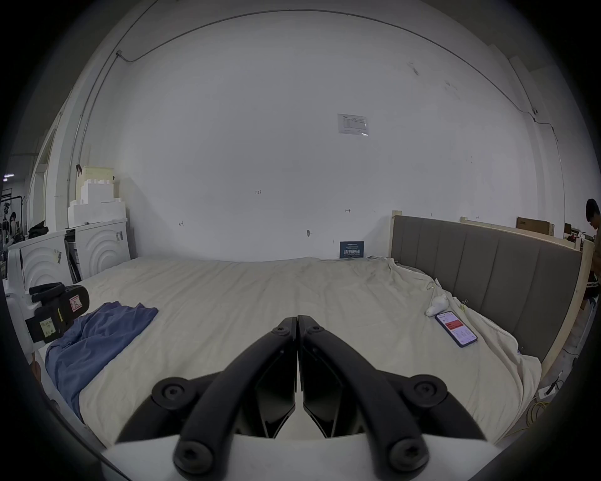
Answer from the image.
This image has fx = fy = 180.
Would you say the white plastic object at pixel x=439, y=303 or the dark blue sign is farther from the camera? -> The dark blue sign, it's more distant.
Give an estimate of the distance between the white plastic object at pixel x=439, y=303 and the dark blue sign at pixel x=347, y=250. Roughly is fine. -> It's about 79 cm.
